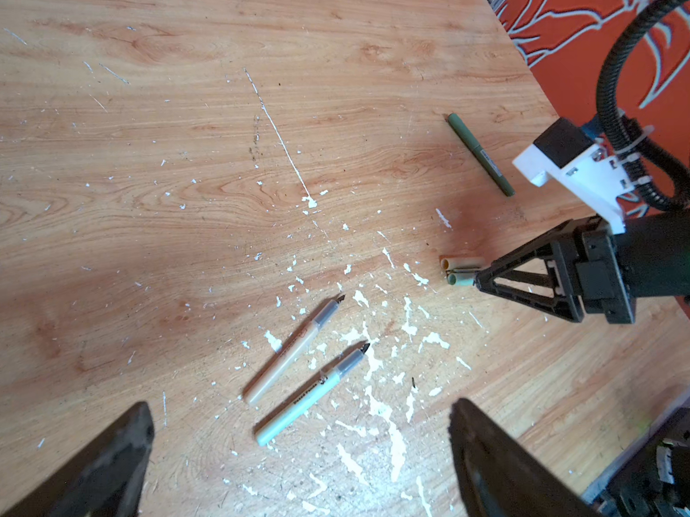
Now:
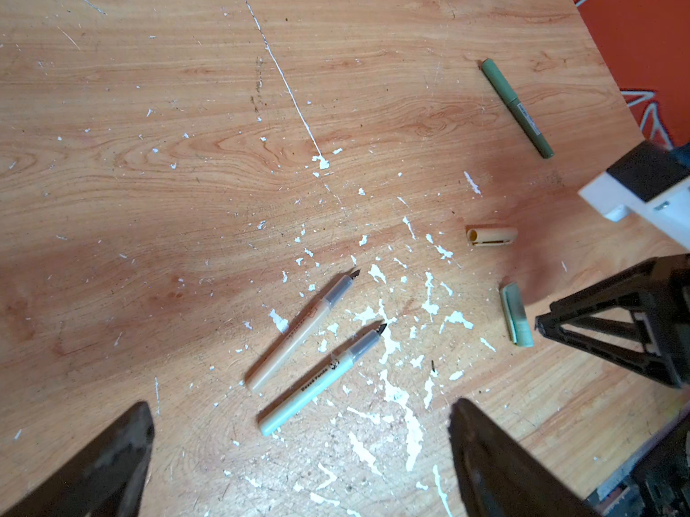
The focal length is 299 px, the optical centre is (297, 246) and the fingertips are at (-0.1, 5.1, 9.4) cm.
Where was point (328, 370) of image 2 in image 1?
[317, 385]
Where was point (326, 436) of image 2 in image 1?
[316, 447]
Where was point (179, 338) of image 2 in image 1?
[185, 356]
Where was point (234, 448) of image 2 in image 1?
[233, 458]
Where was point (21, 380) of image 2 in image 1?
[46, 394]
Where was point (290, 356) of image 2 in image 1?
[283, 373]
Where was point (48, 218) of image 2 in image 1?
[75, 252]
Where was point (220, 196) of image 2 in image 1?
[223, 232]
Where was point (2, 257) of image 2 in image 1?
[35, 286]
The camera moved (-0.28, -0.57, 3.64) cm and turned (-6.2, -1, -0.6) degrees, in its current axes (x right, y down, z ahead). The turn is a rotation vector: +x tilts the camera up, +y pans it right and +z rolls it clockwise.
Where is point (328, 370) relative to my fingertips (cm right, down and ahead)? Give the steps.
Match in image 1: (317, 385)
Lens distortion: small, but non-square pixels can throw off triangulation
Depth by eye ≈ 22.5 cm
Right of the camera ≈ 2.3 cm
Down from the camera ≈ 8.8 cm
From the fingertips = (right, down, depth) - fingertips = (2.3, 8.8, 22.5) - (-0.1, 5.1, 9.4) = (2.4, 3.7, 13.1) cm
Between the fingers? no
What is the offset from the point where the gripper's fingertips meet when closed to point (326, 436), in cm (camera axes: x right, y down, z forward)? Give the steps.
Match in image 1: (316, 447)
Lens distortion: small
With the camera's turn undone = (316, 447) rotated by (6.2, 1, 0.6) degrees = (318, 403)
Shift in y = 403 - 436 = -33 px
Pixels from centre = 403 - 246 = 157 px
Depth = (focal length * move down - pixels from centre * move ahead) / shift = (299 * (-0.57) - 157 * 3.64) / (-33) = (-170.43 - 571.48) / (-33) = -741.91 / (-33) = 22.5 cm
Right of the camera ≈ 2.1 cm
Down from the camera ≈ 13.4 cm
From the fingertips = (right, down, depth) - fingertips = (2.1, 13.4, 22.5) - (-0.1, 5.1, 9.4) = (2.2, 8.3, 13.1) cm
Between the fingers? no
